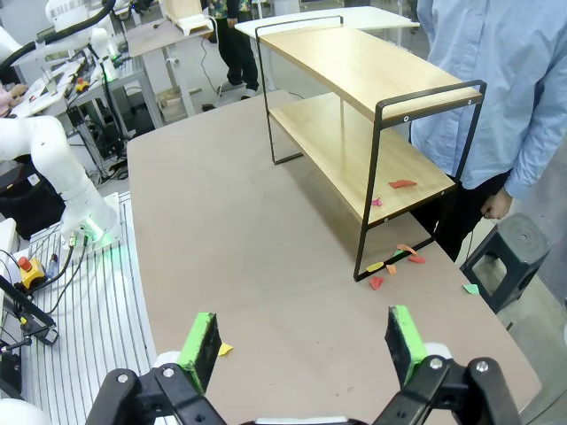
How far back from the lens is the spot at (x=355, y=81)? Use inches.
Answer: 15.8 inches.
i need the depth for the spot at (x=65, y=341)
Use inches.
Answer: 26.7 inches.
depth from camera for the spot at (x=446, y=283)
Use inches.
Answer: 21.9 inches.
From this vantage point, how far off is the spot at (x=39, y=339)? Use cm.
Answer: 63.9 centimetres.
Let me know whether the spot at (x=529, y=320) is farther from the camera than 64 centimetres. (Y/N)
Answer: Y.
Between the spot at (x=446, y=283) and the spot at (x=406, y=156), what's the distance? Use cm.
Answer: 25.8 centimetres.
